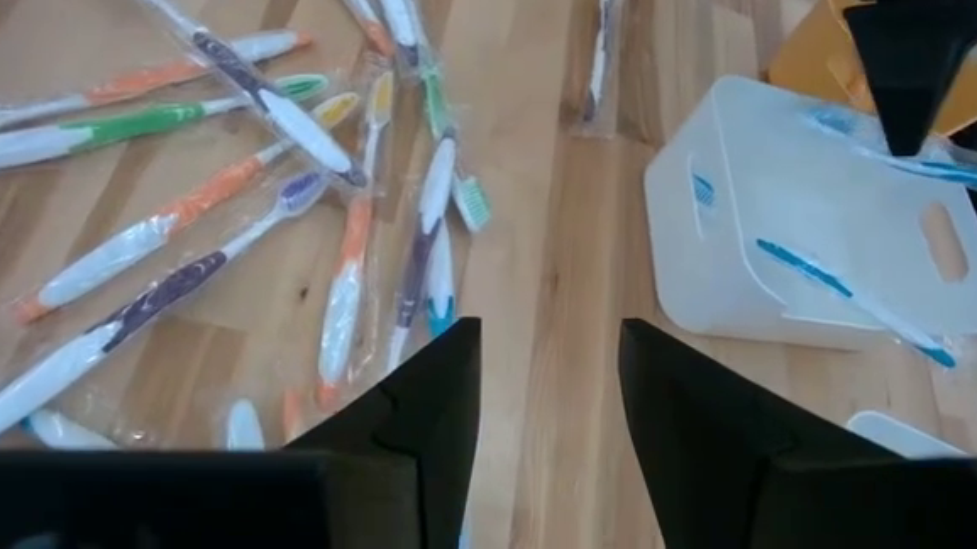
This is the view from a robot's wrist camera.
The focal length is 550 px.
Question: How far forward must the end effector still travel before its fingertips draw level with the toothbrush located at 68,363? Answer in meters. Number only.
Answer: 0.085

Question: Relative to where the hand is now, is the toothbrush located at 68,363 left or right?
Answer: left

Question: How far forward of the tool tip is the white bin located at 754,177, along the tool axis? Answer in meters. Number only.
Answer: 0.298

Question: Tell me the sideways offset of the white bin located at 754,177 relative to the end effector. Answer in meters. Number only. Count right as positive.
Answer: +0.175

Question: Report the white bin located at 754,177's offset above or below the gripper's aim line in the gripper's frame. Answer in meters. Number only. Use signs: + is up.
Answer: -0.037

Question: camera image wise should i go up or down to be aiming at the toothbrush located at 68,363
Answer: down

